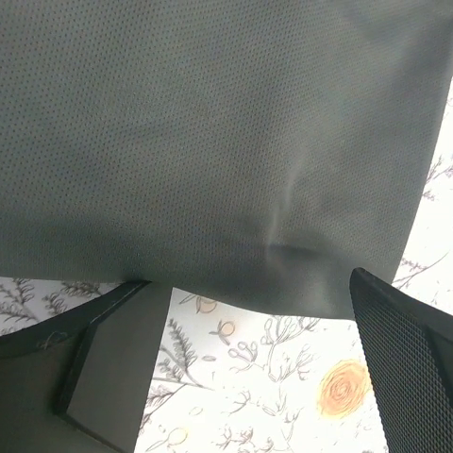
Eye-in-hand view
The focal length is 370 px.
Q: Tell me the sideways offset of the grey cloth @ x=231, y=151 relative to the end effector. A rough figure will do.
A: Seen from the wrist camera, the grey cloth is offset from the fingertips by 1 cm to the left.
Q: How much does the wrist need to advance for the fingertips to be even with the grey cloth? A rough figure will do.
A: Projected onto the approach axis, the distance from the fingertips to the grey cloth comes to 2 cm.
